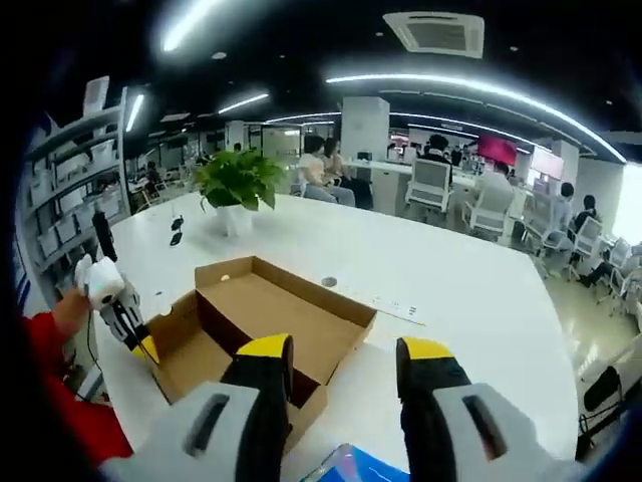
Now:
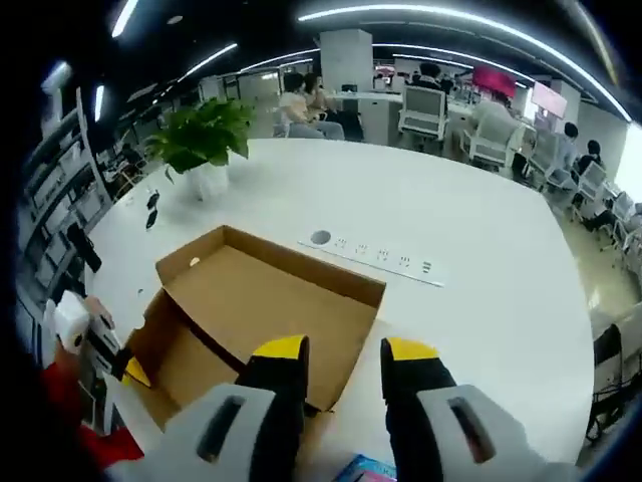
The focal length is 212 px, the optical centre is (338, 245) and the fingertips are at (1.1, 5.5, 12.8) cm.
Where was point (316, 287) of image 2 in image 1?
[321, 310]
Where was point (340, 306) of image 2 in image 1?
[339, 325]
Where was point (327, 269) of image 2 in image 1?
[331, 295]
